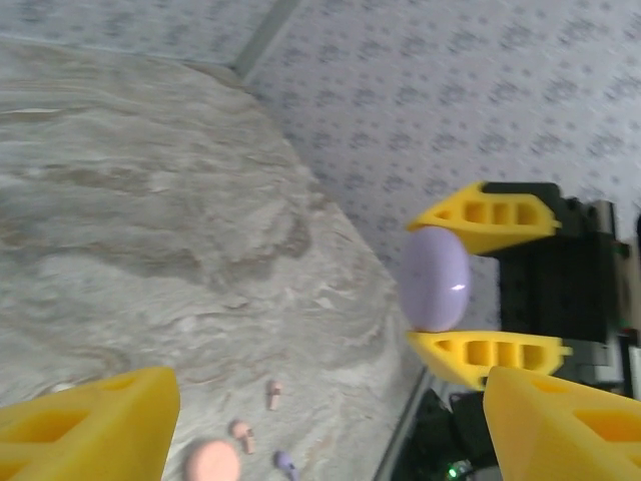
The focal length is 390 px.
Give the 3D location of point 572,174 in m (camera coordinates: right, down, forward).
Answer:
(0.426, -0.114, 0.671)

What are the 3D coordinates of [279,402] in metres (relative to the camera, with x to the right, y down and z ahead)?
(-0.053, 0.188, 0.457)

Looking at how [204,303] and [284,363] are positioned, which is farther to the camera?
[284,363]

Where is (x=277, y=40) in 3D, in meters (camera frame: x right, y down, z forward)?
(-0.102, -0.431, 0.839)

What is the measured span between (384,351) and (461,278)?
0.512 m

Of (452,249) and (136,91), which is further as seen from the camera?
(136,91)

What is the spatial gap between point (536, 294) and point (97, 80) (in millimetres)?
604

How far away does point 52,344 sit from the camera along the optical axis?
0.335 m

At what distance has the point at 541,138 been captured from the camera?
2.221 ft

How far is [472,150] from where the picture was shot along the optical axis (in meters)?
0.732

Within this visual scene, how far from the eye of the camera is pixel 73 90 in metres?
0.507

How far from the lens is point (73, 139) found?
0.465m

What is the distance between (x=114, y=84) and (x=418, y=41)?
52.0cm

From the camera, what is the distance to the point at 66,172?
434mm

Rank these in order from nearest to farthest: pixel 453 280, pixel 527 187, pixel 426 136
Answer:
pixel 453 280, pixel 527 187, pixel 426 136

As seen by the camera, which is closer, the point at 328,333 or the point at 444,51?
the point at 328,333

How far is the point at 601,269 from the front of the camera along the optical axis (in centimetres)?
17.8

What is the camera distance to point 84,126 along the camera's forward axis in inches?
19.12

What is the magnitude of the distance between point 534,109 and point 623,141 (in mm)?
145

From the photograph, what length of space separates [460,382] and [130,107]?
1.882ft

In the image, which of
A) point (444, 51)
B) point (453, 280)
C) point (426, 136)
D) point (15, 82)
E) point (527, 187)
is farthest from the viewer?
point (426, 136)

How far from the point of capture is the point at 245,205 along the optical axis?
2.012 feet

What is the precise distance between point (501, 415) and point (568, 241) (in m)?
0.138
